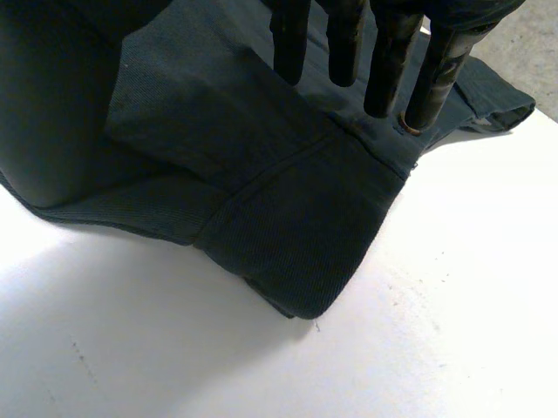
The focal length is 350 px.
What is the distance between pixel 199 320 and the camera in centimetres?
9.3

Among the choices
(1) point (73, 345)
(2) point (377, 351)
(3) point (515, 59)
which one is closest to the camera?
(1) point (73, 345)

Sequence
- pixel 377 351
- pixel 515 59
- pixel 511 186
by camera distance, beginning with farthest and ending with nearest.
pixel 515 59 → pixel 511 186 → pixel 377 351

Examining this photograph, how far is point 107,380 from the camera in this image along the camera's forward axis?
0.076 metres

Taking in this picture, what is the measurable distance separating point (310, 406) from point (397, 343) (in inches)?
1.59

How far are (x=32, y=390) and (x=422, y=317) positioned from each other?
119 millimetres

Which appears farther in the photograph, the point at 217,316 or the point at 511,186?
the point at 511,186

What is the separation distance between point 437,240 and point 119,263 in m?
0.139

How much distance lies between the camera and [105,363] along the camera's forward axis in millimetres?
78

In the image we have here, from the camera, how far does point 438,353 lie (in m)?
0.119

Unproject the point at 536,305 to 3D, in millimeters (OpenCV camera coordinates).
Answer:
(125, 48, 163)

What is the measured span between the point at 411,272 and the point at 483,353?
0.125 feet

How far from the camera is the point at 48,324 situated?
0.079 meters

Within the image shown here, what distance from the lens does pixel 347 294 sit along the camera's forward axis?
12.0cm

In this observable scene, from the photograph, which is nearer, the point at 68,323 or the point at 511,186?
the point at 68,323

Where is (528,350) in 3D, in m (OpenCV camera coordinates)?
(0.104, 0.059, 0.139)

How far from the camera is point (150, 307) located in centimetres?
9.0

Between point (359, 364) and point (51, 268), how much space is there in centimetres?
9.0

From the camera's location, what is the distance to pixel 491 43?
0.578 m

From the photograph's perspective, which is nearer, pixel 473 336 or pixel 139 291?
pixel 139 291

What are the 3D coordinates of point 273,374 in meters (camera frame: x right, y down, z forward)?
(-0.001, 0.045, 0.091)

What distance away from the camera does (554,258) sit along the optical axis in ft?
0.669

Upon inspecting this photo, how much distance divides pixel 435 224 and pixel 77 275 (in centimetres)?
15.8
